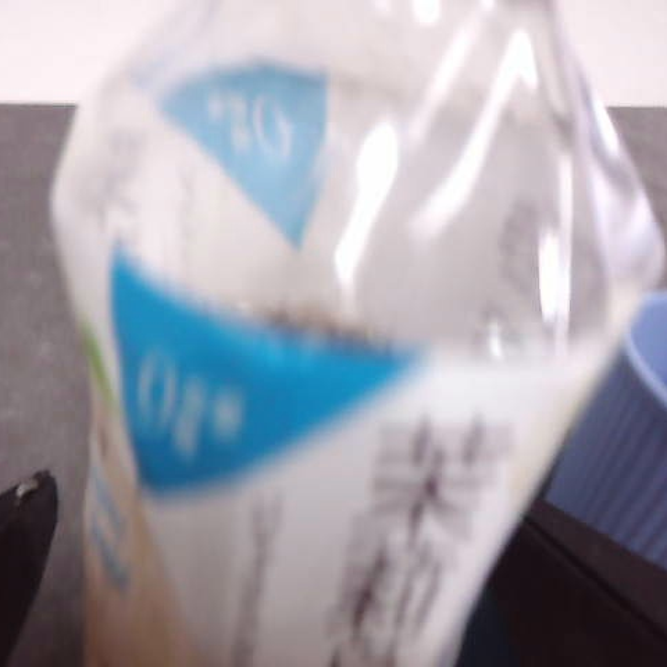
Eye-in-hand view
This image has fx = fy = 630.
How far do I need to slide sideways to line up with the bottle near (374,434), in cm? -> right by 1.1
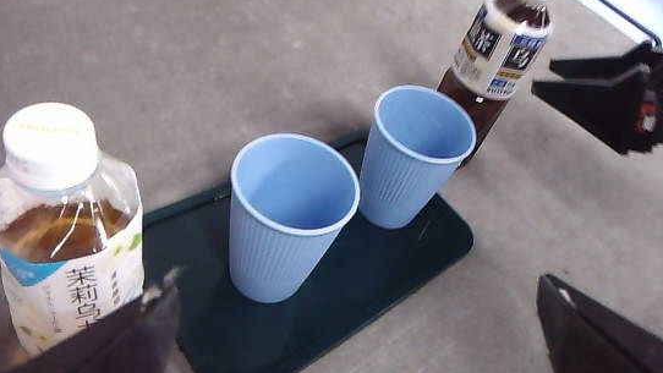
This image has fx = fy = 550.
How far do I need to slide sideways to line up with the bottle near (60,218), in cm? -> left by 11.8
